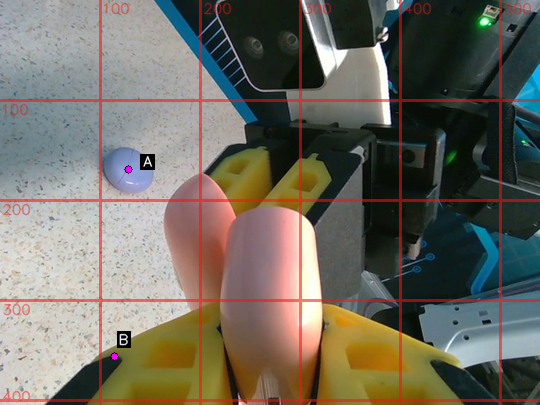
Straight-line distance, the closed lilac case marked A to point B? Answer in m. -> Roughly 0.290 m in a straight line.
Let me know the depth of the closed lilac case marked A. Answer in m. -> Close to 0.323 m.
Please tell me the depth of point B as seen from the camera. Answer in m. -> It's about 0.062 m away.
